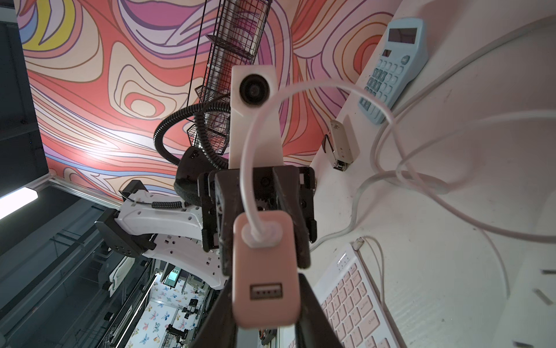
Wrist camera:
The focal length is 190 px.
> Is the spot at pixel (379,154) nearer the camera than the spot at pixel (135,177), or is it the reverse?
the spot at pixel (379,154)
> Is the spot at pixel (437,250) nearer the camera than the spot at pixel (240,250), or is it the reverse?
the spot at pixel (240,250)
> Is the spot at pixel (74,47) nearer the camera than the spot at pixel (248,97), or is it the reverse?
the spot at pixel (248,97)
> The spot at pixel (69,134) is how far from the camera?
718mm
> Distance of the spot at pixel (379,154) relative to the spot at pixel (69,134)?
1009mm
